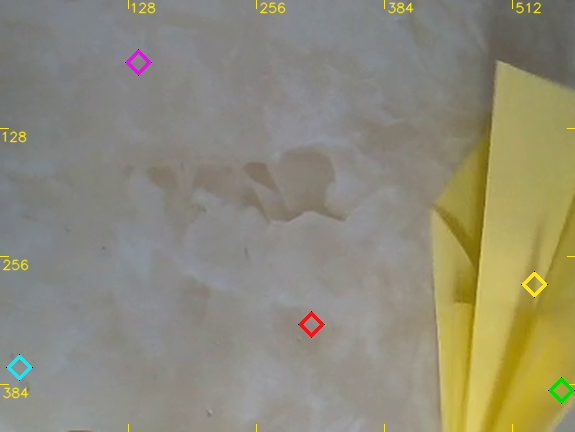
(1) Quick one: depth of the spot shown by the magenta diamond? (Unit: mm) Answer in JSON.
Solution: {"result_mm": 188}
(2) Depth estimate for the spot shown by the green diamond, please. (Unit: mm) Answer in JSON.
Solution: {"result_mm": 252}
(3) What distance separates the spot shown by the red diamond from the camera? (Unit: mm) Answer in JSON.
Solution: {"result_mm": 213}
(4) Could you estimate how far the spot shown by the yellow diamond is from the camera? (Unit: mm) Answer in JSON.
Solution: {"result_mm": 271}
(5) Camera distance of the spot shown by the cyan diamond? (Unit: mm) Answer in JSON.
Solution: {"result_mm": 152}
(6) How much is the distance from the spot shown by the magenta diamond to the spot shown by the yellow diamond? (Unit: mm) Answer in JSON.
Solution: {"result_mm": 191}
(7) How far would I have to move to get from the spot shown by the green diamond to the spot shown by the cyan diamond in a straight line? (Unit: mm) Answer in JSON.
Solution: {"result_mm": 210}
